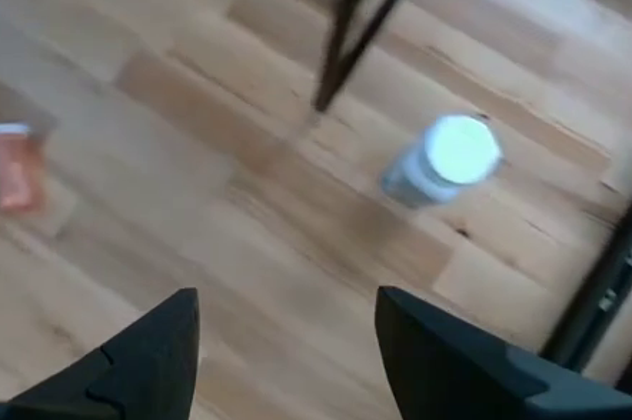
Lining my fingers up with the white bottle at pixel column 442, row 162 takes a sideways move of 3.8 inches right.
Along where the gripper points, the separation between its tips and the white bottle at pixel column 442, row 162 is 6.4 inches.
